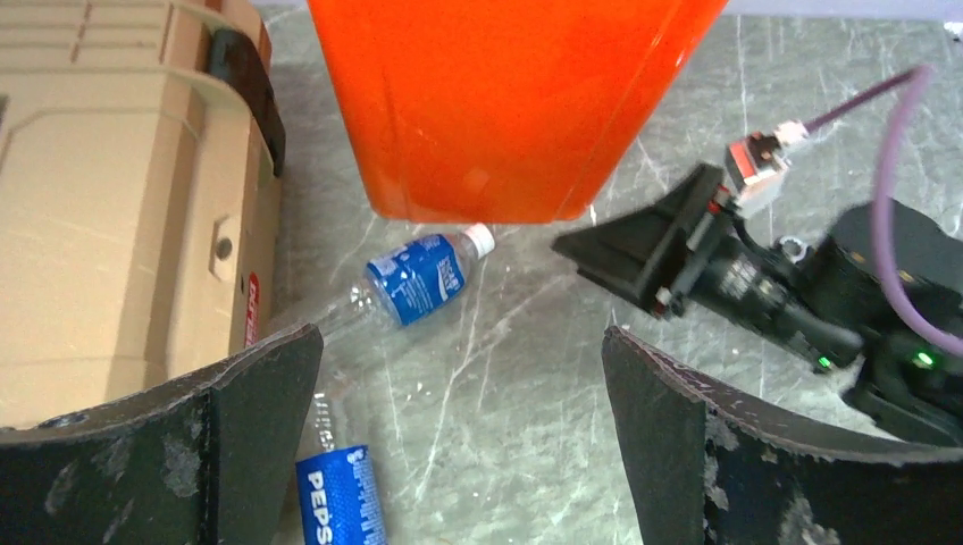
> If I wanted my jaws lined up with the bottle at pixel [412, 278], how far would I slide sideways, in m? Just the number. Positive means right.
-0.053
> Moving forward 0.4 metres along where it's aimed, does the hand stay short of the bottle at pixel [412, 278]? Write 1 for yes and 0 for no.
0
